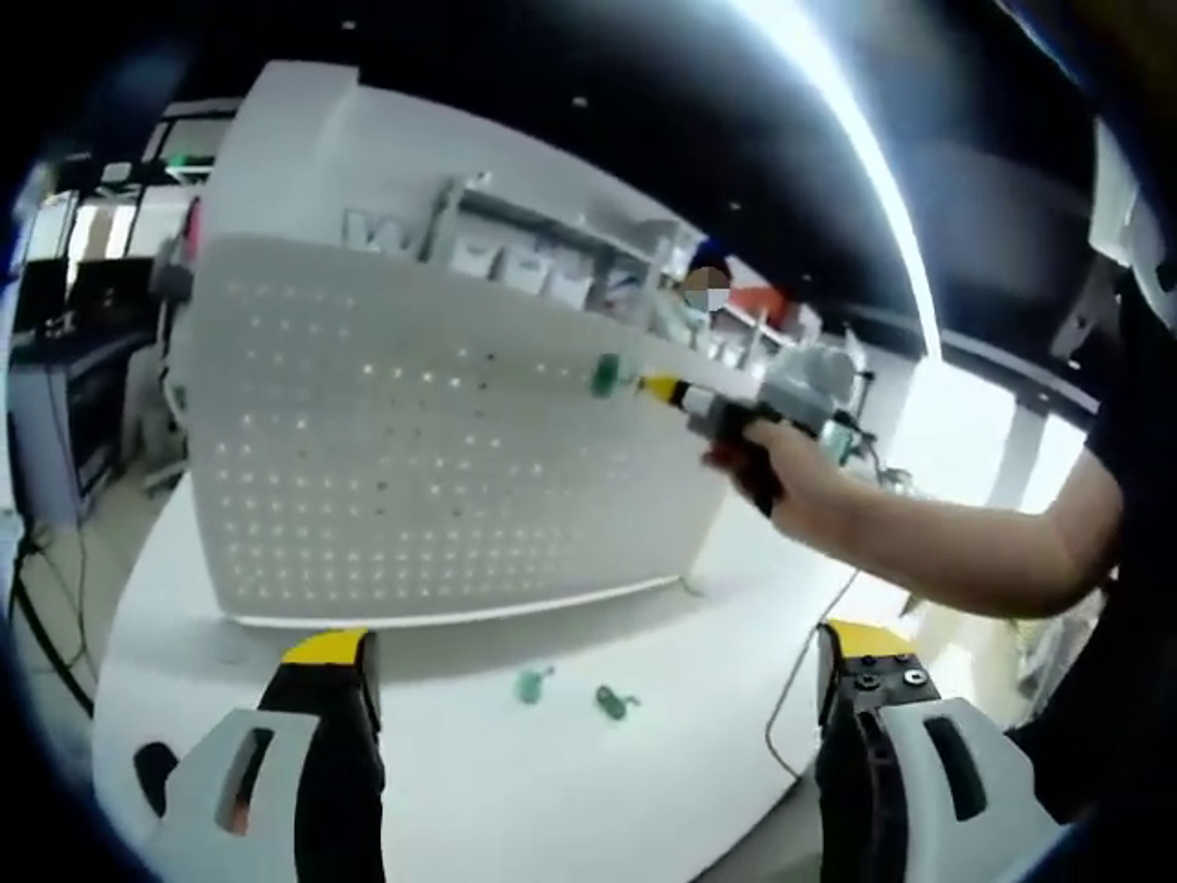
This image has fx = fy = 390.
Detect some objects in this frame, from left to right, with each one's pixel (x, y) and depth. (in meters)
white storage bin: [363, 229]; 1.982 m
white perforated board: [374, 436]; 0.296 m
white storage bin: [471, 256]; 1.967 m
white storage bin: [526, 271]; 2.140 m
green plastic part: [528, 685]; 0.356 m
white storage bin: [569, 287]; 2.349 m
green plastic part: [605, 376]; 0.407 m
green plastic part: [617, 707]; 0.350 m

